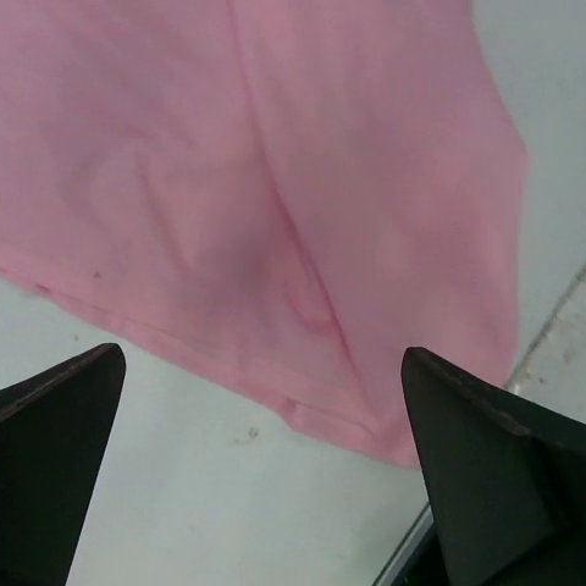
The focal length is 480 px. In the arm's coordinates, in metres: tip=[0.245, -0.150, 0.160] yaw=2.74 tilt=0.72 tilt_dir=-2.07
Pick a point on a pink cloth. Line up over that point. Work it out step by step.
Pink cloth: at (269, 189)
Where the gripper would land: (250, 288)
Error right in the image ≈ 0.011 m
Error up in the image ≈ 0.060 m
Image right, in the arm's axes = (cos(yaw), sin(yaw)) = (cos(2.74), sin(2.74)) = (-0.920, 0.391)
Image up, in the arm's axes = (-sin(yaw), cos(yaw)) = (-0.391, -0.920)
Move = error right × image right + error up × image up = 0.011 × (-0.920, 0.391) + 0.060 × (-0.391, -0.920) = (-0.034, -0.051) m
Target = tip + move = (0.245, -0.150) + (-0.034, -0.051) = (0.211, -0.201) m
Distance to move = √((-0.034)² + (-0.051)²) = 0.061 m
Lined up to begin with (within 0.02 m)? 0.061 ≥ 0.02, so no
